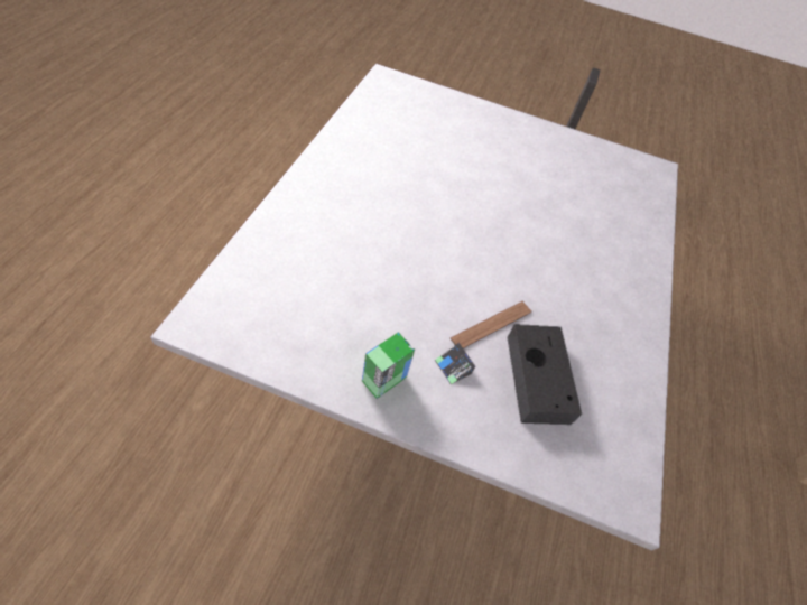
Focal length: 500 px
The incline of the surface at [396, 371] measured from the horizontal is 90 degrees.
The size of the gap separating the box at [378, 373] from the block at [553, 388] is 22.3 centimeters.
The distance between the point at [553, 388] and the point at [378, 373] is 34.7 centimeters.
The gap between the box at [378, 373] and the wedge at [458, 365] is 7.2 centimeters.
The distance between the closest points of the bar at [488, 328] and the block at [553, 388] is 2.3 centimeters.
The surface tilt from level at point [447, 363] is 33 degrees.
